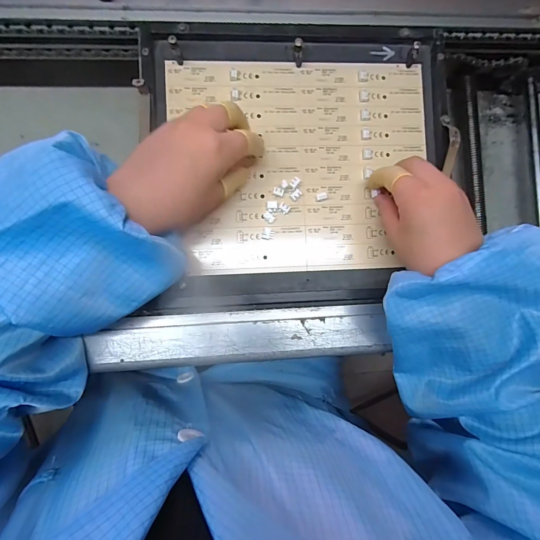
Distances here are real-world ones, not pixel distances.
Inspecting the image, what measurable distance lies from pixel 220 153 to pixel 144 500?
0.726ft

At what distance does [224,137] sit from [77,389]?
0.25 metres

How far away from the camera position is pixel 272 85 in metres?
0.34

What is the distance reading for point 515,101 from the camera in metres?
0.47

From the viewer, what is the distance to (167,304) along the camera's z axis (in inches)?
12.63

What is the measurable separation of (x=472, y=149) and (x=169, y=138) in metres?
0.38

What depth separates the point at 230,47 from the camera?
1.104 feet

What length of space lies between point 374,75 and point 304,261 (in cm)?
20.5

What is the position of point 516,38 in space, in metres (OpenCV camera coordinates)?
(0.265, -0.248, 0.371)

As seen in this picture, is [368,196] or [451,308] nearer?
[451,308]

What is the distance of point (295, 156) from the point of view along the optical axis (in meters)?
0.34

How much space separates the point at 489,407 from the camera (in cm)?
25.6

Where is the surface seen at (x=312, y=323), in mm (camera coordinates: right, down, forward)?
(41, 53, 322)

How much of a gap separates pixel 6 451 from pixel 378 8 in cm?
50.3

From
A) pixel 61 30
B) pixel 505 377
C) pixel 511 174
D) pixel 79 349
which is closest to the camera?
pixel 505 377

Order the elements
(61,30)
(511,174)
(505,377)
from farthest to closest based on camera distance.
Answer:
(511,174)
(61,30)
(505,377)

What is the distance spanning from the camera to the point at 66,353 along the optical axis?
279 mm

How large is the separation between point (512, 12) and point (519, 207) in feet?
0.76

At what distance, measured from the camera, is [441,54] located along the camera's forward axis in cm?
34.5

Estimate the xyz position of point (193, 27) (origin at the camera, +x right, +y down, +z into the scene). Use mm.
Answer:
(-73, -229, 327)

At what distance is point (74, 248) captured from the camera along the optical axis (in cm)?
22.4

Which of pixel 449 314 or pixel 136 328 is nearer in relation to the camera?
pixel 449 314
